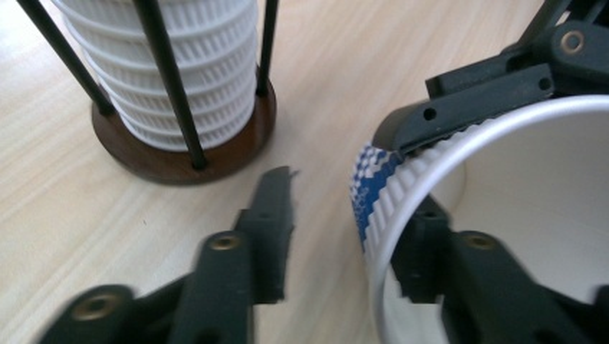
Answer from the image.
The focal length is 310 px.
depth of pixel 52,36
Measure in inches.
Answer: About 5.2 in from the camera.
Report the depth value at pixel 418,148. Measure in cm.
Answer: The camera is 8.3 cm from pixel 418,148.
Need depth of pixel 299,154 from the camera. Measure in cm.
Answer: About 19.8 cm.
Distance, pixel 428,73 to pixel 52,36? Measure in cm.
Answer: ~24.1 cm
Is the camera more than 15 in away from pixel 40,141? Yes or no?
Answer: No.
